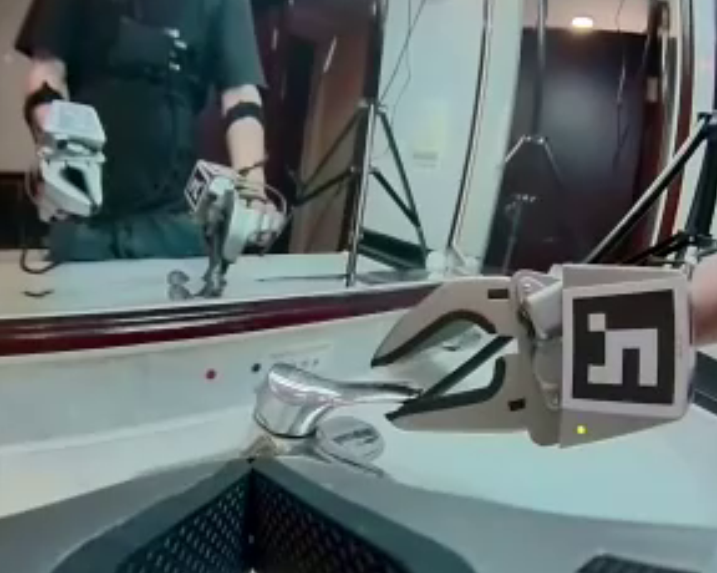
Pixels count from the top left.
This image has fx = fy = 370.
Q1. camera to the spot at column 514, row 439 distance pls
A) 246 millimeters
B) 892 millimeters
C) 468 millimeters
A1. C) 468 millimeters

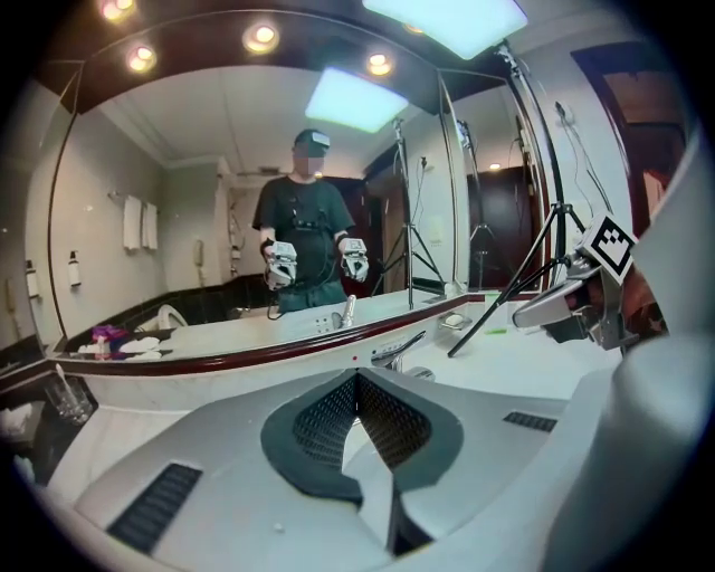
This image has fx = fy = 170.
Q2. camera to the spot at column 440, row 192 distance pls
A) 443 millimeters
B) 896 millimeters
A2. B) 896 millimeters

